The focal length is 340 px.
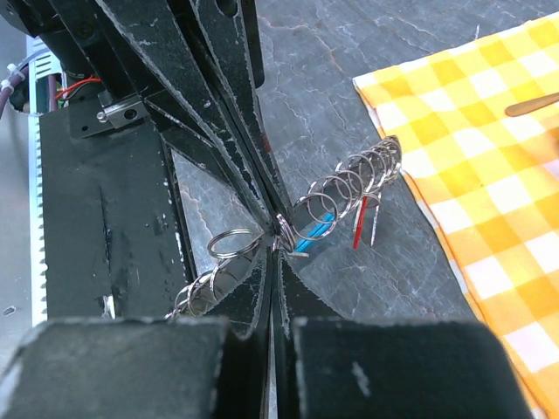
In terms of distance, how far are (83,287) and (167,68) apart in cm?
22.7

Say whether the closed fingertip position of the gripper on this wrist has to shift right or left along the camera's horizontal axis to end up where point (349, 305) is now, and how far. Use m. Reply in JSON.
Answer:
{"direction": "right", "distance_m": 0.055}

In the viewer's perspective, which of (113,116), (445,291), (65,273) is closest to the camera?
(445,291)

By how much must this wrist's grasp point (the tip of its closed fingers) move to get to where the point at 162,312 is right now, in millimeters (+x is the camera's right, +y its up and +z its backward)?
(-87, -58, -112)

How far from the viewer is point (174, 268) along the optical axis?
0.899 feet

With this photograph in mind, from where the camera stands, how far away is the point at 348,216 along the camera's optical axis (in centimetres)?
27.7

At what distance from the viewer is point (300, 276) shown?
10.31 inches

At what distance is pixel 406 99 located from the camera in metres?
0.304

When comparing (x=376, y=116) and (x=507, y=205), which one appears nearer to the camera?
(x=507, y=205)

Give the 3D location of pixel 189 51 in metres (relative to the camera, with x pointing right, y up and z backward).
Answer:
(-0.029, 0.052, -0.111)

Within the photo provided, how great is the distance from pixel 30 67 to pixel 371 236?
1.362 feet

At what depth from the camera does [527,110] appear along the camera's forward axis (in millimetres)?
295

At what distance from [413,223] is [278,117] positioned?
0.154 metres

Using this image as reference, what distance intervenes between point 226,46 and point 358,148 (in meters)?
0.206

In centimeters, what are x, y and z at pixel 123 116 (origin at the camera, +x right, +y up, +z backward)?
(-14.8, 9.0, -32.5)

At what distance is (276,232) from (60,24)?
0.303 m

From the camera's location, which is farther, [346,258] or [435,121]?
[435,121]

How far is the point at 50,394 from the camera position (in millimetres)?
30

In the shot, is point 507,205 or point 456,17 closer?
point 507,205

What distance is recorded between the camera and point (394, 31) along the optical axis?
0.350 meters

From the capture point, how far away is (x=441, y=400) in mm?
29

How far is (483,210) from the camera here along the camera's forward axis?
0.859 feet

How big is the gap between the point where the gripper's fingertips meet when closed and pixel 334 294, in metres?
0.122

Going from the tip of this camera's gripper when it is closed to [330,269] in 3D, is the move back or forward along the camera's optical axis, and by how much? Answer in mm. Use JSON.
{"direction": "forward", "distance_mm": 113}

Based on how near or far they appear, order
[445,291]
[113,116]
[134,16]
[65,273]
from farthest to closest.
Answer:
[113,116], [65,273], [445,291], [134,16]

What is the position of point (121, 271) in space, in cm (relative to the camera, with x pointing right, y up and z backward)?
(-12.7, -5.0, -27.5)

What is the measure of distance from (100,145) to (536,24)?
0.437 meters
